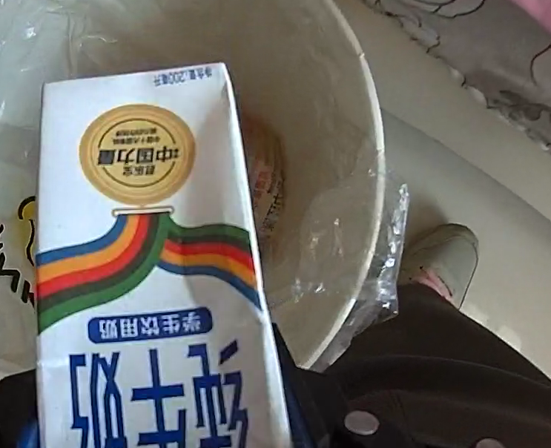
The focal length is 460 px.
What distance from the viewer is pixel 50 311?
8.2cm

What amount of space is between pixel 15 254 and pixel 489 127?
1.346 feet

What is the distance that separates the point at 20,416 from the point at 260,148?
1.336 feet

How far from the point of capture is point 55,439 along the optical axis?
7.3 centimetres

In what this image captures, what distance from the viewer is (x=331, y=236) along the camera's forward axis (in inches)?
7.66

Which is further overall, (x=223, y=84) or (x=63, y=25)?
(x=63, y=25)

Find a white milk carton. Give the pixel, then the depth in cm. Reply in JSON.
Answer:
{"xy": [156, 320], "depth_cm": 8.8}

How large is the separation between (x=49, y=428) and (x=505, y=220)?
1.792 feet

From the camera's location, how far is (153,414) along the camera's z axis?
0.262ft

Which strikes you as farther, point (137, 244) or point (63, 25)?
point (63, 25)

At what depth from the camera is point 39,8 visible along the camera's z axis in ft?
0.710

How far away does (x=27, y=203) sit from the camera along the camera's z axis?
30.6 cm

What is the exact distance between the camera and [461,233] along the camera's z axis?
46.2 cm

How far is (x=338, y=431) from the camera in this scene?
0.264ft

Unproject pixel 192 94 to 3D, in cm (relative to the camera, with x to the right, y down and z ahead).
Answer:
(-2.0, -3.2, 10.8)

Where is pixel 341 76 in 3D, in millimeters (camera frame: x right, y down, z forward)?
(34, -70, 210)

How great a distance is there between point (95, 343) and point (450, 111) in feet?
1.266

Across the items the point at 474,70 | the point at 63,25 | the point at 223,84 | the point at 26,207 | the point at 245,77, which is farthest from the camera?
the point at 245,77
